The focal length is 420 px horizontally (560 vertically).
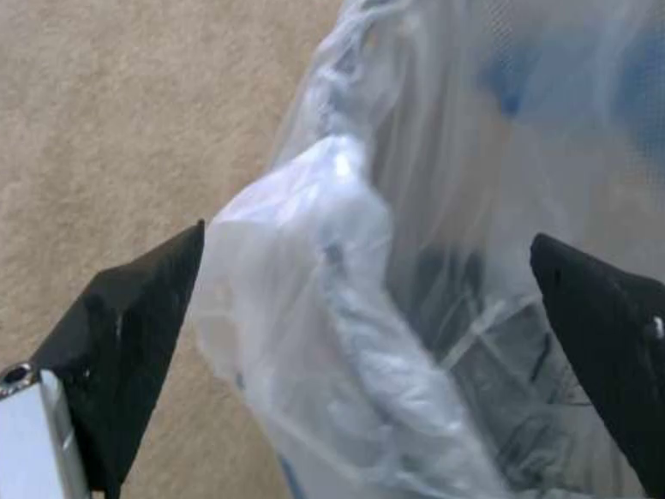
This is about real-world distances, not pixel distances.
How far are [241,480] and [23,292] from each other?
244 mm

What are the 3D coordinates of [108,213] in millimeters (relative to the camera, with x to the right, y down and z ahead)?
(-219, -26, 410)

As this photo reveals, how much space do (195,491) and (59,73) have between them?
37.3 cm

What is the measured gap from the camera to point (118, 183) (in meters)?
0.419

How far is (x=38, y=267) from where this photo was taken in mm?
393

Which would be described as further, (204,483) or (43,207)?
(43,207)

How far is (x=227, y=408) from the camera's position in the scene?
35.7 cm

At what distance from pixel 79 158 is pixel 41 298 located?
11.4cm

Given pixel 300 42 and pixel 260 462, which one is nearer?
pixel 260 462

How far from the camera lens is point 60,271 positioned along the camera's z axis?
1.286ft

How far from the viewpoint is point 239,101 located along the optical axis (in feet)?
1.464

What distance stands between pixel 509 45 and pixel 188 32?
0.385 metres

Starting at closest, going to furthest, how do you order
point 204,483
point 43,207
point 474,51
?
point 474,51
point 204,483
point 43,207

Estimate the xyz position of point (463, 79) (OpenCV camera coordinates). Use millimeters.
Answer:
(71, -69, 226)

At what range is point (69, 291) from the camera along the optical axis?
0.386 metres

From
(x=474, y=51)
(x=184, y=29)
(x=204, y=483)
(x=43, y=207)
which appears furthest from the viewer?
(x=184, y=29)

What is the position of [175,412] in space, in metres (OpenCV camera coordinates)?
(-0.132, 0.103, 0.354)

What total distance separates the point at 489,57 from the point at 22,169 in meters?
0.450

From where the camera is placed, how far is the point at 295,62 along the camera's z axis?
1.514 feet

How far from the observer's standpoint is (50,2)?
1.631 ft

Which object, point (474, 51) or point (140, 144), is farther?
point (140, 144)

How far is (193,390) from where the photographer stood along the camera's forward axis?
0.361 m

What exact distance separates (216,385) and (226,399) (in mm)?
13
